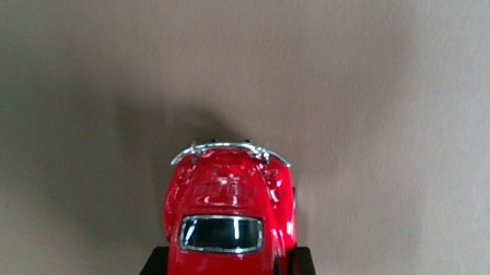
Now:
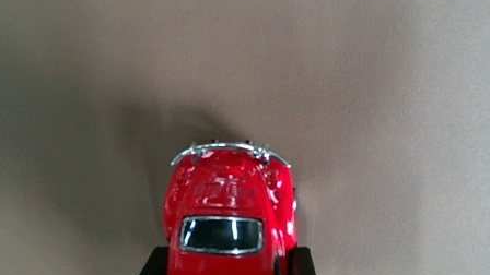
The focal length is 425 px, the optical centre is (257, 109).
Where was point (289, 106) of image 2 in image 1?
[308, 1]
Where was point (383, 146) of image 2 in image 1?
[406, 46]
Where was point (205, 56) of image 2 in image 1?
out of view
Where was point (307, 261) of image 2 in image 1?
on the gripper
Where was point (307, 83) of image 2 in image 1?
out of view
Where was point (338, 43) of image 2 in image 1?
out of view
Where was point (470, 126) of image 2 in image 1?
out of view
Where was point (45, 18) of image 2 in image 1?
out of view
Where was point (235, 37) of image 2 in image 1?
out of view
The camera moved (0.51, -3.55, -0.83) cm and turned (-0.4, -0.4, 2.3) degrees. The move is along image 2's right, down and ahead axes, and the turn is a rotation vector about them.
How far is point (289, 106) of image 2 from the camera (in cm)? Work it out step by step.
Same point in image 1: (308, 1)
Lens distortion: small
Corrected for the turn = (308, 1) rotated by (0.4, 0.4, -2.3) degrees = (307, -4)
Parallax in y = -4 − 106 = -110 px
Pixels from centre = -4 − 109 = -113 px
Depth = (focal length × move down − pixels from centre × move ahead) / parallax = (425 × (-3.55) − (-113) × (-0.83)) / (-110) = (-1508.75 − 93.79) / (-110) = -1602.54 / (-110) = 14.6 cm
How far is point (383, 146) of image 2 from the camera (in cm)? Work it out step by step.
Same point in image 1: (406, 46)
Lens distortion: small
Corrected for the turn = (406, 46) rotated by (0.4, 0.4, -2.3) degrees = (407, 37)
Parallax in y = 37 − 146 = -109 px
Pixels from centre = 37 − 109 = -72 px
Depth = (focal length × move down − pixels from centre × move ahead) / parallax = (425 × (-3.55) − (-72) × (-0.83)) / (-109) = (-1508.75 − 59.76) / (-109) = -1568.51 / (-109) = 14.4 cm
